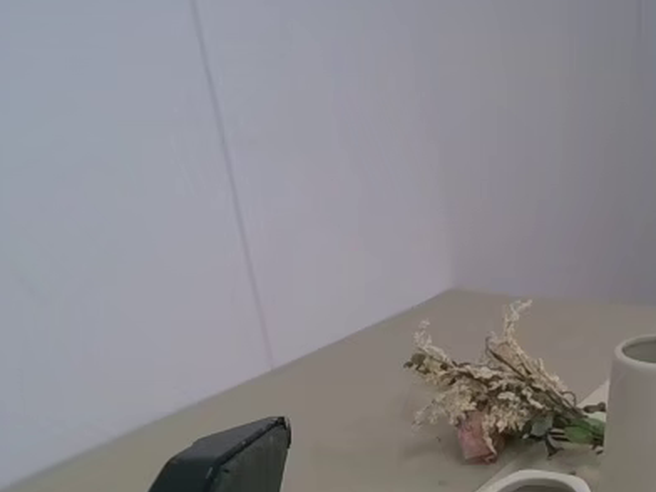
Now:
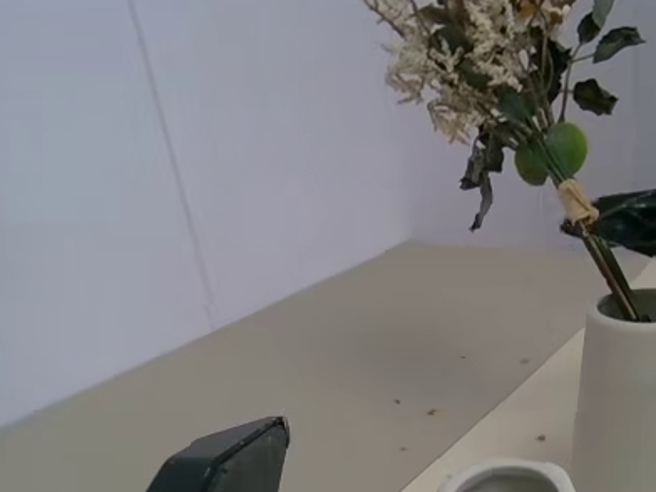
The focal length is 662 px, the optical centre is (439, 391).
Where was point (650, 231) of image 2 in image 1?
moved
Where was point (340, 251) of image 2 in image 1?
[386, 301]
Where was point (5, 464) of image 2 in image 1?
[81, 487]
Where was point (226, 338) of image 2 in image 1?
[280, 379]
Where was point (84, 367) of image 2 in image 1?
[152, 402]
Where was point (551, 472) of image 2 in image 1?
[574, 483]
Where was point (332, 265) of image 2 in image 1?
[378, 313]
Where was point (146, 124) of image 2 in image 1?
[217, 185]
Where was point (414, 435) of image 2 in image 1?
[454, 470]
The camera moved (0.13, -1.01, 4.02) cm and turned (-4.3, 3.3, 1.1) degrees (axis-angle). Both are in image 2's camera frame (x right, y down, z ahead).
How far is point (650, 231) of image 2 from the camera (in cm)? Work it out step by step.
In image 1: it moved, so can't triangulate
Depth by eye ≈ 30.3 cm
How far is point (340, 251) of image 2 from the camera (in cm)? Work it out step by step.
In image 1: (386, 301)
Lens distortion: small
With the camera's turn undone = (386, 301) rotated by (4.3, -3.3, -1.1) degrees = (344, 250)
Parallax in x = 344 - 340 = 4 px, too small to triangulate
Depth by eye ≈ 87.2 cm
